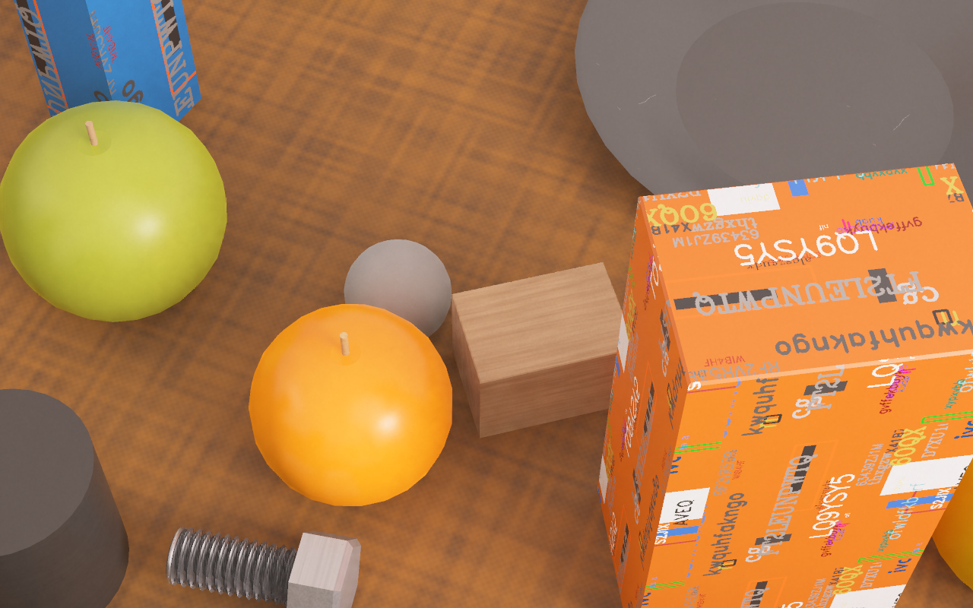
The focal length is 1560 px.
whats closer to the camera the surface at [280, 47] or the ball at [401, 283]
ball at [401, 283]
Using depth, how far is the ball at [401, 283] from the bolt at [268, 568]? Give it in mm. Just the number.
113
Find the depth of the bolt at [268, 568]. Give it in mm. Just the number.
511
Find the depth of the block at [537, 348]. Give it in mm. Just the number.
544
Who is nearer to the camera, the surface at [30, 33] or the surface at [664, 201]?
surface at [664, 201]
